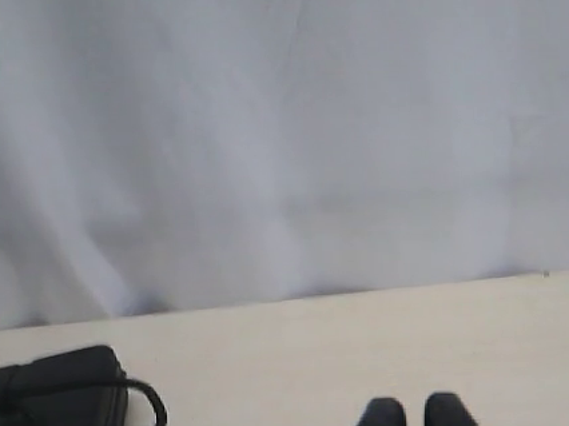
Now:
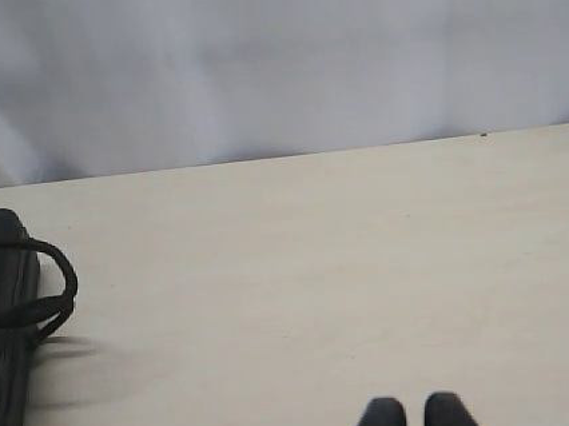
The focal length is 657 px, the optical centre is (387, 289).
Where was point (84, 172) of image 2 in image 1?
[173, 307]
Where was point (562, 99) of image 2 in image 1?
out of view
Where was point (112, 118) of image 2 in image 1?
[202, 258]
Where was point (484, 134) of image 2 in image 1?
[546, 273]
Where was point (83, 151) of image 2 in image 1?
[174, 288]
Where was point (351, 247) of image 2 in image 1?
[418, 383]
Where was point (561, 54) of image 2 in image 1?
out of view
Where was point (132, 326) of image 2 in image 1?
out of view
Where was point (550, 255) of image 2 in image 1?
out of view
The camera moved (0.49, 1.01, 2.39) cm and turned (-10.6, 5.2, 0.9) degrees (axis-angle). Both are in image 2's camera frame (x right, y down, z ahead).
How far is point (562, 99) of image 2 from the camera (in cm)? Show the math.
Same point in image 1: out of view, so can't triangulate
Estimated depth ≈ 70.7 cm
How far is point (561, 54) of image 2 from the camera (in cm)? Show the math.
Same point in image 1: out of view, so can't triangulate
Estimated depth ≈ 67.9 cm
